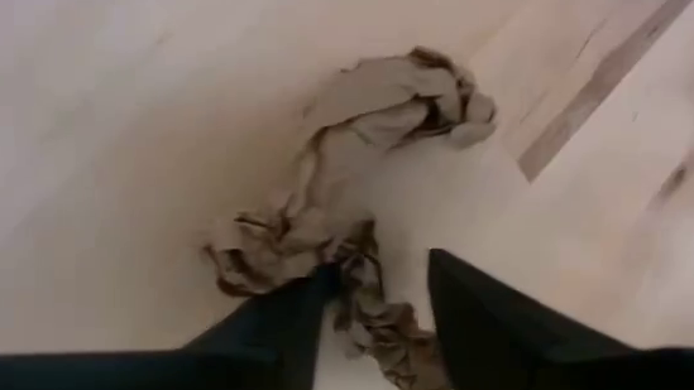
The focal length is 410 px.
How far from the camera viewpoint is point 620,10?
12.2 cm

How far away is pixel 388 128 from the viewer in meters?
0.089

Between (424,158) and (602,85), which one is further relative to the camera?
(602,85)

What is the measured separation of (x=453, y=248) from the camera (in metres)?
0.110

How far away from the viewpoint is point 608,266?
0.461 ft

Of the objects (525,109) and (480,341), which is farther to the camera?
(525,109)

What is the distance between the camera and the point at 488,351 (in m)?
0.069

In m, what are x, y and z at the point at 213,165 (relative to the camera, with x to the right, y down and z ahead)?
(-0.027, -0.006, 0.083)

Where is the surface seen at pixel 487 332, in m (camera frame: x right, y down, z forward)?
(0.024, 0.023, 0.069)

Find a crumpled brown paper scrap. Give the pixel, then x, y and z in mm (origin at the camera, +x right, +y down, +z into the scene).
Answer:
(357, 172), at (2, -5, 94)

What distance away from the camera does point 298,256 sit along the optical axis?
0.281ft

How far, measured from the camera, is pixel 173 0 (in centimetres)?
7.8

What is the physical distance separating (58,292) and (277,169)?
50 millimetres

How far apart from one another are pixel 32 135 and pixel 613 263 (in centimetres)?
16.8

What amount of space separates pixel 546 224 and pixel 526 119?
0.034 m

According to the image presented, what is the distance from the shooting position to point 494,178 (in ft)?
0.363

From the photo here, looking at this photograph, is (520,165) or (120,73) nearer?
(120,73)
